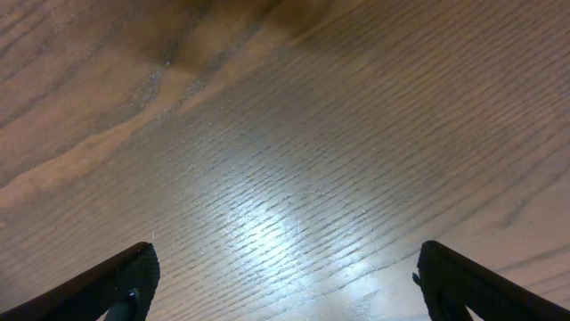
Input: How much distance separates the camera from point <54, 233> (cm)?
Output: 19.2 cm.
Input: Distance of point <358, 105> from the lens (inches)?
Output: 6.7 in.
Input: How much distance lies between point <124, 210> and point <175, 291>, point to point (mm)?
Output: 70 mm.
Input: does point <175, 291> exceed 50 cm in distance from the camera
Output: No.
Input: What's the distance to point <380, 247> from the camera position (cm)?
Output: 20.2 cm.
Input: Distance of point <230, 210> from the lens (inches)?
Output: 7.5 in.
